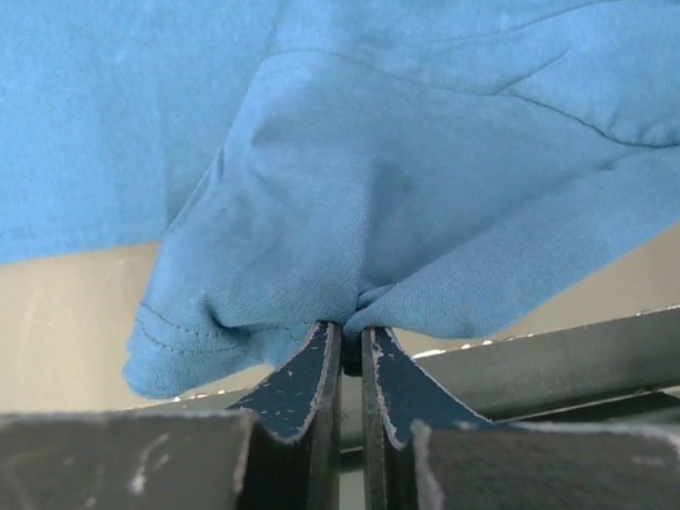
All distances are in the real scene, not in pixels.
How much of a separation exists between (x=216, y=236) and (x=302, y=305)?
48 millimetres

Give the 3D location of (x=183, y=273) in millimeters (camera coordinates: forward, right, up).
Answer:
(178, -54, -6)

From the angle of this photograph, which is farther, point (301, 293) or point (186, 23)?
point (186, 23)

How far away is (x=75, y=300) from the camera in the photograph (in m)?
0.22

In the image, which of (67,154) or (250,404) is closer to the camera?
(250,404)

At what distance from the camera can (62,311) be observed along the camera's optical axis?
8.64 inches

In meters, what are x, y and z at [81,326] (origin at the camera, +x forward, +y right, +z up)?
(0.219, -0.109, -0.030)

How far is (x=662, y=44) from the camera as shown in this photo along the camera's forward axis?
196 mm

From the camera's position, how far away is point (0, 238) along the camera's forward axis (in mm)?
219

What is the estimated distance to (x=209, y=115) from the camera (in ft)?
0.68

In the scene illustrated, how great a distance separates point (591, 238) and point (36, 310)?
22.6 centimetres

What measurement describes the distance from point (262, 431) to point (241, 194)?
0.537 feet

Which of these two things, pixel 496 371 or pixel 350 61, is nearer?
pixel 350 61

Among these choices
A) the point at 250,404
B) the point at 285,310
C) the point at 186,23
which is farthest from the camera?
the point at 186,23

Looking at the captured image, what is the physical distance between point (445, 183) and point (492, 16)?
0.07 m

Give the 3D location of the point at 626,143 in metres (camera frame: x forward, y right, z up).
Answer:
(0.197, 0.116, 0.045)

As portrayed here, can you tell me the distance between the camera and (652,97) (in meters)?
0.20

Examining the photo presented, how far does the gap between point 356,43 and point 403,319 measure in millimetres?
114

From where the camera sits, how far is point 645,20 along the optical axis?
196mm

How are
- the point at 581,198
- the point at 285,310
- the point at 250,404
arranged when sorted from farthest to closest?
the point at 581,198, the point at 285,310, the point at 250,404

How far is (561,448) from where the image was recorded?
0.104 feet

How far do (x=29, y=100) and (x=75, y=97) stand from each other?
2.0 centimetres

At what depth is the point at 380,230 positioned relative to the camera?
19.3 cm
